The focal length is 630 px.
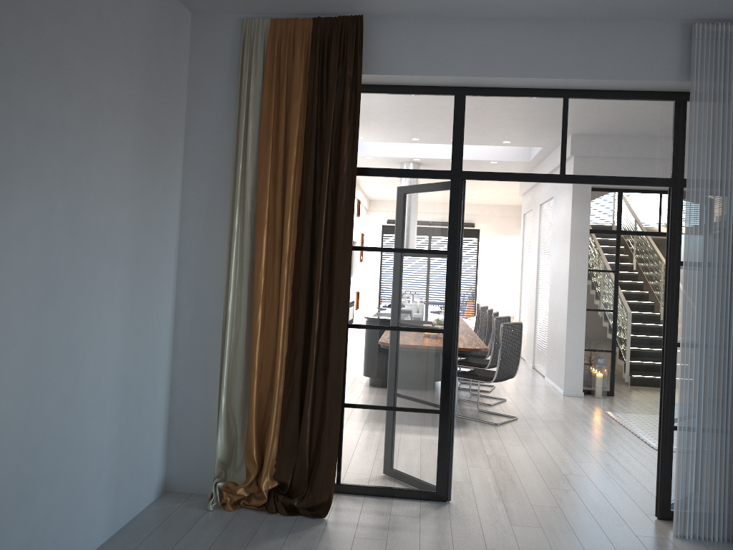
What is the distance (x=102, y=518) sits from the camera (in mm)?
3255

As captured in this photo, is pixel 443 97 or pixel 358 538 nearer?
pixel 358 538

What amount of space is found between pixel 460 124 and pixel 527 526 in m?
2.52

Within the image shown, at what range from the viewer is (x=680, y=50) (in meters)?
3.83

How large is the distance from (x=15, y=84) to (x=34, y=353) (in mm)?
1071

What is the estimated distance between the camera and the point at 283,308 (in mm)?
3869

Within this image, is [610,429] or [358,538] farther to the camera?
[610,429]

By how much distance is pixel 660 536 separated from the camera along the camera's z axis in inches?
147

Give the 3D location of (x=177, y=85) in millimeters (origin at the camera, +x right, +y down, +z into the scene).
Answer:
(-1176, -1073, 3941)

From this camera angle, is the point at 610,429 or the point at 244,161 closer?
the point at 244,161

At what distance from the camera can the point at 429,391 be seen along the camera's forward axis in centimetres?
414

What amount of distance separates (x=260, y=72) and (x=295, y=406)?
210cm

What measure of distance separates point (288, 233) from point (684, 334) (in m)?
2.44

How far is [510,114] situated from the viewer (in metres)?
4.13

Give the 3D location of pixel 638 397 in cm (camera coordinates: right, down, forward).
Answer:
(354, 181, 827)

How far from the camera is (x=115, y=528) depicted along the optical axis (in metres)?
3.40

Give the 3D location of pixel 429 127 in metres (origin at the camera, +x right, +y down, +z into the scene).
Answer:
(0.42, -0.86, 4.18)

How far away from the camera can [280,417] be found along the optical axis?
153 inches

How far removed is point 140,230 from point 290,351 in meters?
1.14

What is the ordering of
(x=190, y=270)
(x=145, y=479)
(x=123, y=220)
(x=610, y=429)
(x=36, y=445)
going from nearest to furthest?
1. (x=36, y=445)
2. (x=123, y=220)
3. (x=145, y=479)
4. (x=190, y=270)
5. (x=610, y=429)

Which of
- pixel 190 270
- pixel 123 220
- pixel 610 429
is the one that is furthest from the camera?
pixel 610 429

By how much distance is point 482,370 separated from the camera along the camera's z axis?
686cm

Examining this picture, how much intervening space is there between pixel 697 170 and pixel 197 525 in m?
3.55
